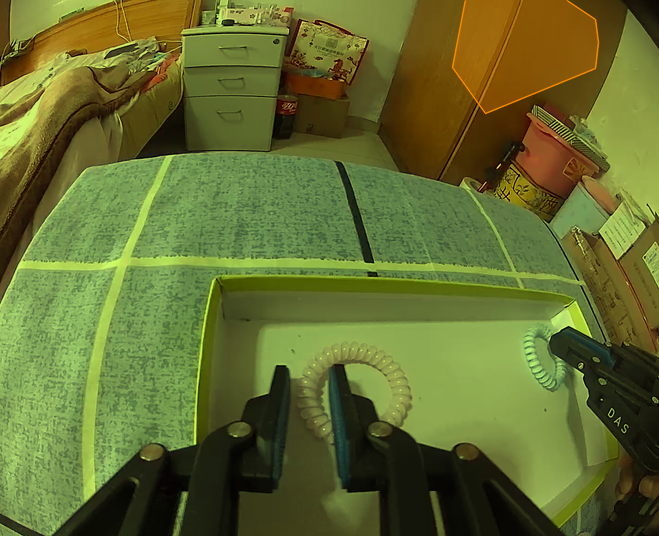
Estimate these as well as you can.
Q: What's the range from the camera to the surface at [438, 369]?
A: 14 centimetres.
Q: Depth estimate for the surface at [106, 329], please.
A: 11 centimetres.
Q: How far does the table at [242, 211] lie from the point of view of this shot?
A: 19 centimetres.
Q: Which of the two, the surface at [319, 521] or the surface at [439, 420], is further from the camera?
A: The surface at [439, 420].
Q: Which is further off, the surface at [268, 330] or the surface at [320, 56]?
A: The surface at [320, 56].
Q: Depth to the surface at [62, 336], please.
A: 10 centimetres.
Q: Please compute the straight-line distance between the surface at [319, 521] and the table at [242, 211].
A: 19 centimetres.
